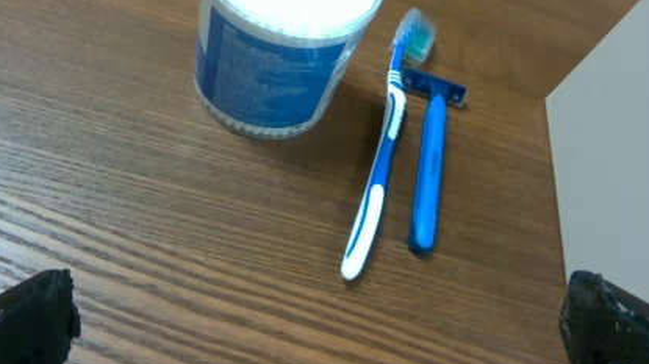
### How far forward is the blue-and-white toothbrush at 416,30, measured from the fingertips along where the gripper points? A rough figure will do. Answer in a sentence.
The remaining forward travel before the fingers are even with the blue-and-white toothbrush at 416,30 is 25 cm.

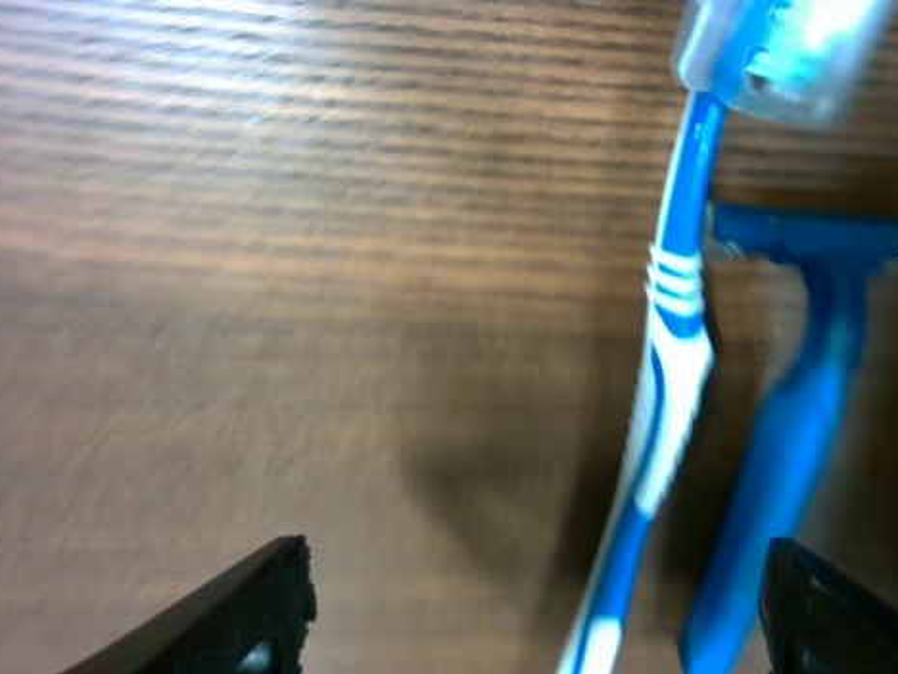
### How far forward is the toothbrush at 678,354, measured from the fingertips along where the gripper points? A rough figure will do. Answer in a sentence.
The remaining forward travel before the fingers are even with the toothbrush at 678,354 is 3 cm.

